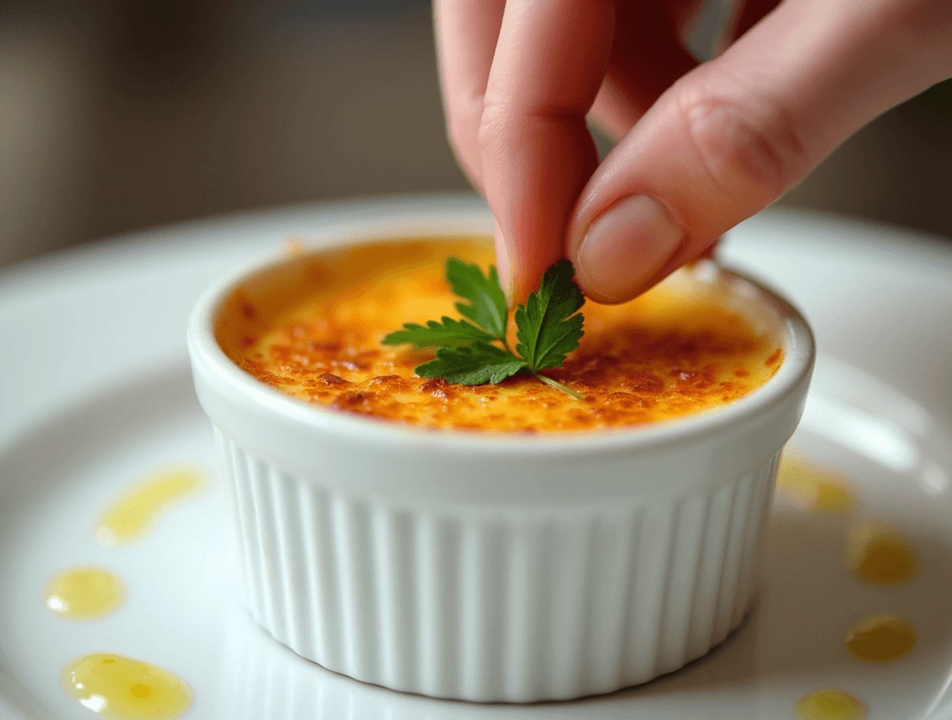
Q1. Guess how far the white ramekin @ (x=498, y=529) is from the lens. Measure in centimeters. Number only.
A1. 19

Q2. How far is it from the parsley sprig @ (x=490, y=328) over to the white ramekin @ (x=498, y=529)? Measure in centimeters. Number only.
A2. 4

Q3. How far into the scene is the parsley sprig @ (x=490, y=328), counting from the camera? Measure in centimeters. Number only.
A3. 23

